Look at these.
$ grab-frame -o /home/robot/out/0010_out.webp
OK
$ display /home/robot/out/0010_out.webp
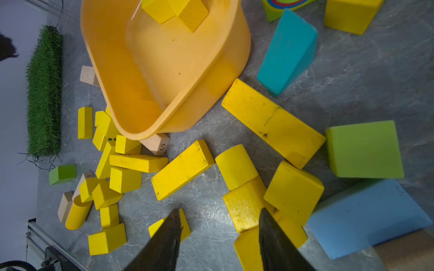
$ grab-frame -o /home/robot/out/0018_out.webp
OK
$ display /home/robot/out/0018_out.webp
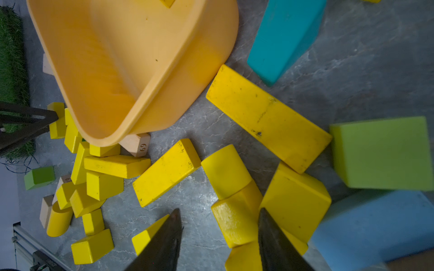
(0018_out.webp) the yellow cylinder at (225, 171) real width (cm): 2.8
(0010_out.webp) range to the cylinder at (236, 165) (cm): 13.2
